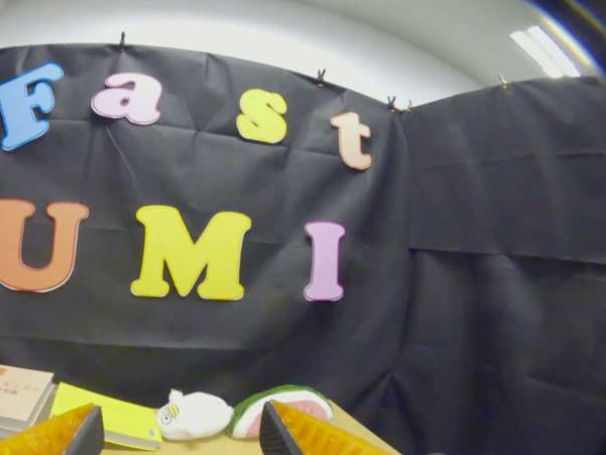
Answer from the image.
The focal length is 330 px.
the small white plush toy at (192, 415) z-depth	58 centimetres.
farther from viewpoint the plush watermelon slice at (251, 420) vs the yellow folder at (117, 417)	The plush watermelon slice.
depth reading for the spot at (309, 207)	116 centimetres.
